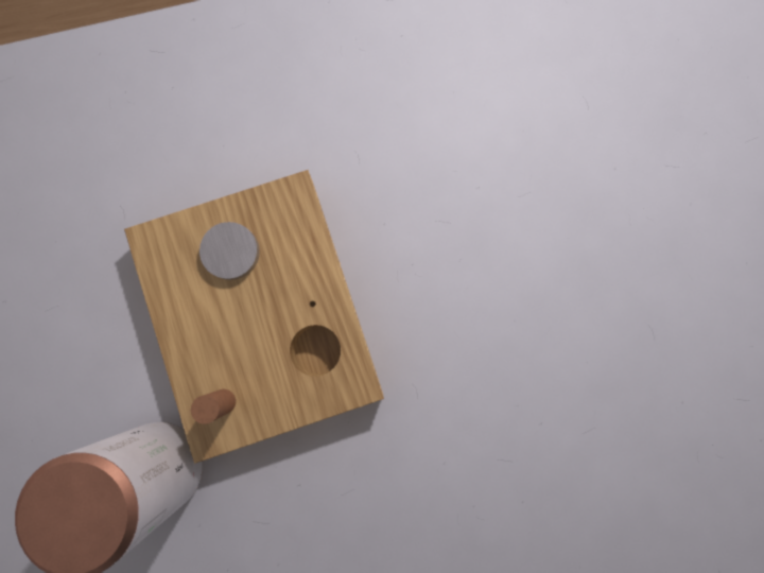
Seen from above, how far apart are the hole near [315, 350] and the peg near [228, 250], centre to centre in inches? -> 3.6
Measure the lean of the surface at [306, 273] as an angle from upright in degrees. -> 90
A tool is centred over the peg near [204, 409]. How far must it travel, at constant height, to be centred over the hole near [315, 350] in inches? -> 2.8
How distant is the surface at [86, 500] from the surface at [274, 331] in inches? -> 5.9
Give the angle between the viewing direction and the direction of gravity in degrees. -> 5
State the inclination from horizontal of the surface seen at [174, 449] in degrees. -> 90
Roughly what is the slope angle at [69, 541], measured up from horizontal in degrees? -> 0
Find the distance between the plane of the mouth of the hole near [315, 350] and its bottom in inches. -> 1.1
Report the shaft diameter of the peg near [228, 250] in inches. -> 1.6
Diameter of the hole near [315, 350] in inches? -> 1.4
